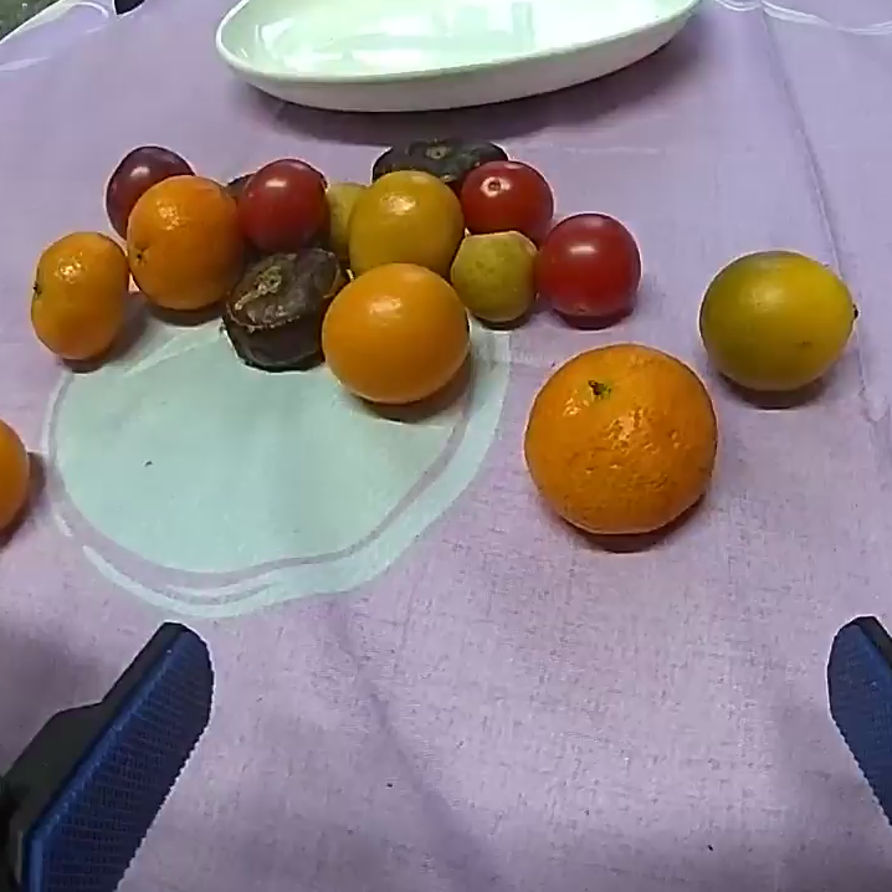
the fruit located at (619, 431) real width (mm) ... 42
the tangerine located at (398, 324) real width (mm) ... 37
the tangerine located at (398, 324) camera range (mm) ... 188
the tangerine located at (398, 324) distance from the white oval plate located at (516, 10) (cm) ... 28.5
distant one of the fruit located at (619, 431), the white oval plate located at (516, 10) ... white oval plate
